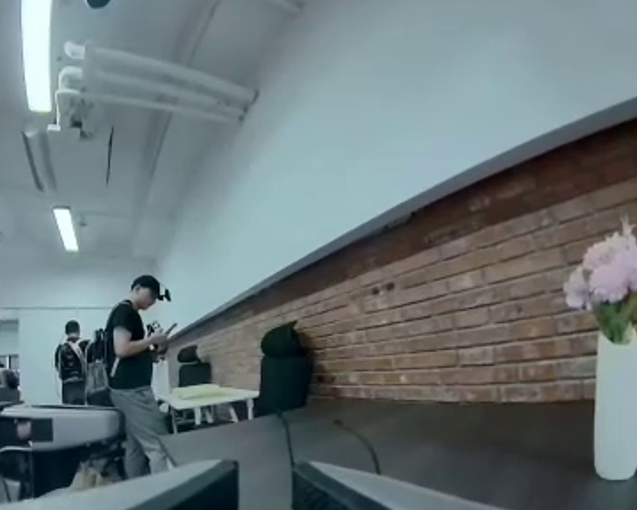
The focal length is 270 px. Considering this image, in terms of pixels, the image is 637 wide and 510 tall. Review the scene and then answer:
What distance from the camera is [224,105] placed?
1.963m

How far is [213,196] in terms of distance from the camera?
92.30 inches

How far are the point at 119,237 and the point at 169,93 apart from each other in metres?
3.143

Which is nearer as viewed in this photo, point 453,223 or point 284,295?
point 453,223

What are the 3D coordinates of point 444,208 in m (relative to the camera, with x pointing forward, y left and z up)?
(0.979, -0.451, 0.177)

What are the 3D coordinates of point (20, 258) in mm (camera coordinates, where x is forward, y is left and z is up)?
(2932, 4947, 329)

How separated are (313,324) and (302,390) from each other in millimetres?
369

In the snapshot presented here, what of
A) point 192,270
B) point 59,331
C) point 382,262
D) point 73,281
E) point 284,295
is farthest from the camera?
point 73,281

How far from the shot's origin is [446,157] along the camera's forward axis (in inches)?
33.52

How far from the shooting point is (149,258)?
171.25 inches

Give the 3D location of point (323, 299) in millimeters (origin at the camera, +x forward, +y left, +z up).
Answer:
(1355, -30, -221)

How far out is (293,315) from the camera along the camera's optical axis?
4.991ft

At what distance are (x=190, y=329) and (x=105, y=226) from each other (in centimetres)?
229.9

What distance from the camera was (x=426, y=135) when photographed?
0.912 meters

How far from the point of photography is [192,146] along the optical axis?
2.619 meters

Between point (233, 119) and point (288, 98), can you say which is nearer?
point (288, 98)

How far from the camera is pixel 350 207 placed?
3.716 ft

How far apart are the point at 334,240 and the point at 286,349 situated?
2.001 ft

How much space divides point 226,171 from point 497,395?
2278 millimetres

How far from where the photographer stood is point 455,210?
0.948 metres

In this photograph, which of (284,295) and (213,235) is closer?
(284,295)

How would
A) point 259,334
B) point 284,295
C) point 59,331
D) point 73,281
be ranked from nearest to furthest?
point 284,295, point 259,334, point 59,331, point 73,281

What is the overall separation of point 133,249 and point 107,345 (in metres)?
3.686
